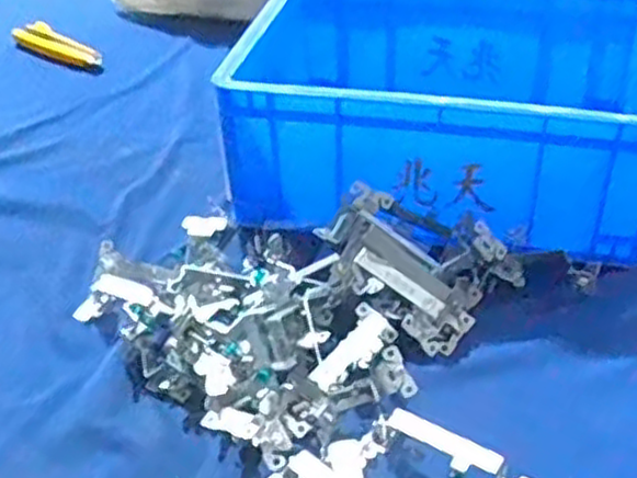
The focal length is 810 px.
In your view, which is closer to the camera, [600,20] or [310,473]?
[310,473]

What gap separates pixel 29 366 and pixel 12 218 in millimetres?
185

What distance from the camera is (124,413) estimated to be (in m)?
0.53

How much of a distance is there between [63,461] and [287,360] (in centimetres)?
14.9

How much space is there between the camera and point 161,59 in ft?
3.12

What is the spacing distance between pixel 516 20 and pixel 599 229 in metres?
0.27

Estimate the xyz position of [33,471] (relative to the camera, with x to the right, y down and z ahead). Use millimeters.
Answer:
(-171, 141, 493)

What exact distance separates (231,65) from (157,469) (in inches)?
11.83

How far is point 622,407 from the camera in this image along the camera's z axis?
1.710ft

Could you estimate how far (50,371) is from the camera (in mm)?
563

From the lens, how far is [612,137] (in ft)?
1.82

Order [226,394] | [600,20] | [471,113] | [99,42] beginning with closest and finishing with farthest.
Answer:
[226,394]
[471,113]
[600,20]
[99,42]

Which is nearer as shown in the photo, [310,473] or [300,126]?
[310,473]

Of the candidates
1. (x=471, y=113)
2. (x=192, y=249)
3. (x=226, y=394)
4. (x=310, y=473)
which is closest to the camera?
(x=310, y=473)

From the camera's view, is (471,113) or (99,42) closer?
(471,113)

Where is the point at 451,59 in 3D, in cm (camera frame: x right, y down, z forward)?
(13.3, -17.7, 81.9)

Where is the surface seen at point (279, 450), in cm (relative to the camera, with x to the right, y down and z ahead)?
(-2.3, 12.4, 47.3)

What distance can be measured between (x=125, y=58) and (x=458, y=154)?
50.5 centimetres

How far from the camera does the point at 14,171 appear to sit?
764 millimetres

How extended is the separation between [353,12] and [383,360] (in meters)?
0.42

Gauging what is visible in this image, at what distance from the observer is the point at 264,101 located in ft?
1.99

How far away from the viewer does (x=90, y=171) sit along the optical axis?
0.76m

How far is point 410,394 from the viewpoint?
505 mm
